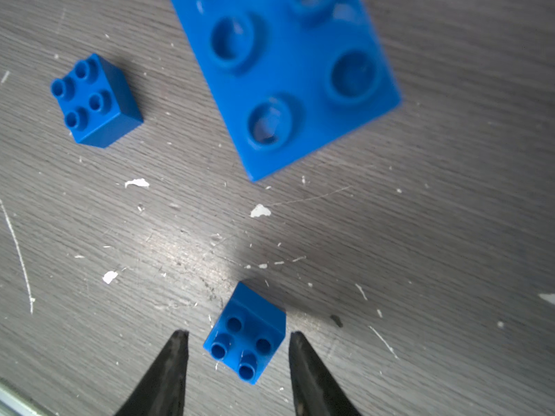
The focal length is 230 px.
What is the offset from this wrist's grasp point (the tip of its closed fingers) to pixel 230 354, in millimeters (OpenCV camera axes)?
(-12, 16, 18)

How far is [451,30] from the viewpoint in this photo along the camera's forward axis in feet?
0.36

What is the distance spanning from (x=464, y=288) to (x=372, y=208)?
54 millimetres

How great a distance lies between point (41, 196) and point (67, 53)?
0.277 ft

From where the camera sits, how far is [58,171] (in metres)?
0.13

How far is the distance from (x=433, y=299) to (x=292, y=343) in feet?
0.25

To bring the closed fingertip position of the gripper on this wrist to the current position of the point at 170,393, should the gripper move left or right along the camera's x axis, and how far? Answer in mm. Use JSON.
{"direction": "left", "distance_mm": 23}

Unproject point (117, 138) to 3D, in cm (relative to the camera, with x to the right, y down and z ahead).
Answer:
(-9.3, -3.8, 12.5)

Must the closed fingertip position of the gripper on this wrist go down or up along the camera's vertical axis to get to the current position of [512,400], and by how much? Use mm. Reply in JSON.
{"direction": "down", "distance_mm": 33}

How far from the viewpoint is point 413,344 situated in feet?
0.41

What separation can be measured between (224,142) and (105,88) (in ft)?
0.21

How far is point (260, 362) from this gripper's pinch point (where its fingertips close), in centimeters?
2.4

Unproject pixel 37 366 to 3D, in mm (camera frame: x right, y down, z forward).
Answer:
(-175, 108, 148)

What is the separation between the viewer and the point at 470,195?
0.383 feet

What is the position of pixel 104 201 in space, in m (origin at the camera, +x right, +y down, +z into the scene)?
(-0.107, -0.003, 0.131)

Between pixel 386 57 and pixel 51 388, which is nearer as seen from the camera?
pixel 386 57

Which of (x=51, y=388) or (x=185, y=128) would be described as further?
(x=51, y=388)

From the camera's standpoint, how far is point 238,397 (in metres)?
0.14

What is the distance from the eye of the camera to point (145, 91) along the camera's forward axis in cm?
12.3

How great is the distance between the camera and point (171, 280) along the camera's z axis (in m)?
0.13

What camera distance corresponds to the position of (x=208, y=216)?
0.416 ft

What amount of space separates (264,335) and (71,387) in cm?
15.7

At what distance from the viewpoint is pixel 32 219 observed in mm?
136

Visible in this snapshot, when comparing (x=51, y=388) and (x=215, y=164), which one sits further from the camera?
(x=51, y=388)

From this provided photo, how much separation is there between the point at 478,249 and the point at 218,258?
12.5 cm
